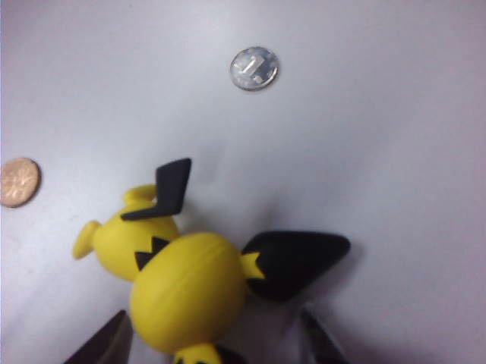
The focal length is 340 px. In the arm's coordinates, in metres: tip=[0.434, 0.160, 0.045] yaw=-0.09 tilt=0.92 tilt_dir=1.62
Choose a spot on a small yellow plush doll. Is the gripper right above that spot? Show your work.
Small yellow plush doll: at (182, 284)
Going straight down, the gripper lands at: (215, 315)
Gap right in the image ≈ -0.004 m
Gap up in the image ≈ 0.008 m
Image right, in the arm's axes = (cos(yaw), sin(yaw)) = (cos(-0.09), sin(-0.09)) = (0.996, -0.090)
Image up, in the arm's axes = (-sin(yaw), cos(yaw)) = (0.090, 0.996)
Move = gap right · image right + gap up · image up = -0.004 · (0.996, -0.090) + 0.008 · (0.090, 0.996) = (-0.003, 0.008) m
Target = tip + move = (0.434, 0.160) + (-0.003, 0.008) = (0.431, 0.168) m
Length of the move = √((-0.003)² + 0.008²) = 0.009 m
Lined up (within 0.02 m)? 0.009 < 0.02, so yes
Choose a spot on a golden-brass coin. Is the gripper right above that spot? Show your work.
Golden-brass coin: at (17, 182)
Going straight down, the gripper lands at: (215, 315)
Gap right in the image ≈ -0.088 m
Gap up in the image ≈ 0.047 m
Image right, in the arm's axes = (cos(yaw), sin(yaw)) = (cos(-0.09), sin(-0.09)) = (0.996, -0.090)
Image up, in the arm's axes = (-sin(yaw), cos(yaw)) = (0.090, 0.996)
Move = gap right · image right + gap up · image up = -0.088 · (0.996, -0.090) + 0.047 · (0.090, 0.996) = (-0.083, 0.055) m
Target = tip + move = (0.434, 0.160) + (-0.083, 0.055) = (0.351, 0.215) m
Length of the move = √((-0.083)² + 0.055²) = 0.100 m
Lined up (within 0.02 m)? 0.100 ≥ 0.02, so no
